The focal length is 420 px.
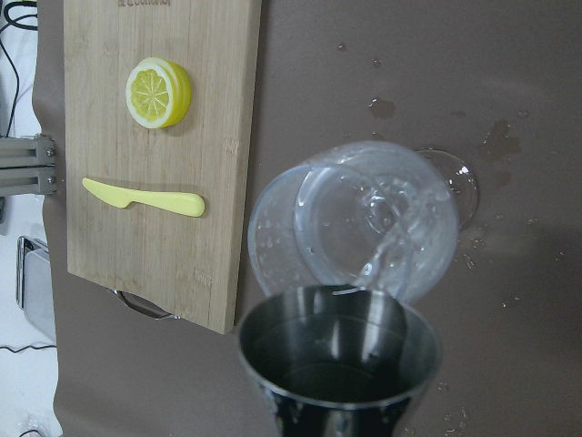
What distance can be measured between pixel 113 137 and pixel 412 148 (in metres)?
0.31

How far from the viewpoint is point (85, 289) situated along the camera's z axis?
0.54m

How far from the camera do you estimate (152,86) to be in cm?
38.0

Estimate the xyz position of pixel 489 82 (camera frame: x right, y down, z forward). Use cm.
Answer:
(13.5, -9.4, 28.7)

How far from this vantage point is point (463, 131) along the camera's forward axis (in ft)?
0.99

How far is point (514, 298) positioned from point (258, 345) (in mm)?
230

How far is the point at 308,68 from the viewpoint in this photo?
34.7 centimetres

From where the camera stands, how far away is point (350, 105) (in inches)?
13.22

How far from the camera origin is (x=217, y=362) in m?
0.45

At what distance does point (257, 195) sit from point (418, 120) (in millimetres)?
156

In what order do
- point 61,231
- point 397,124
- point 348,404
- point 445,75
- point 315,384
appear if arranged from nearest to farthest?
point 348,404
point 315,384
point 445,75
point 397,124
point 61,231

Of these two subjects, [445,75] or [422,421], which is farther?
[422,421]

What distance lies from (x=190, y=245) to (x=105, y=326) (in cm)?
20.4

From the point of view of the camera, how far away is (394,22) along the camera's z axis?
12.20 inches

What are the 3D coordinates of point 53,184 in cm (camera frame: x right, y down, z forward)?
(-29.1, -4.5, 51.5)

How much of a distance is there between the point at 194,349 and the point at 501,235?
1.083 feet

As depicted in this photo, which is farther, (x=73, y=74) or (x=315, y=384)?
(x=73, y=74)

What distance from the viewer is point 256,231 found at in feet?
0.53

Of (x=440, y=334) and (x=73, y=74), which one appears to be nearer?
(x=440, y=334)

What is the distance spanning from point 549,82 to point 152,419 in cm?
53.4

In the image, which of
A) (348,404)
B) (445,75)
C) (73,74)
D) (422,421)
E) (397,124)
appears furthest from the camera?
(73,74)

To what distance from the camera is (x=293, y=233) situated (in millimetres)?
171

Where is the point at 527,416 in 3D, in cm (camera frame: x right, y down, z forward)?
(17.5, 14.5, 31.2)
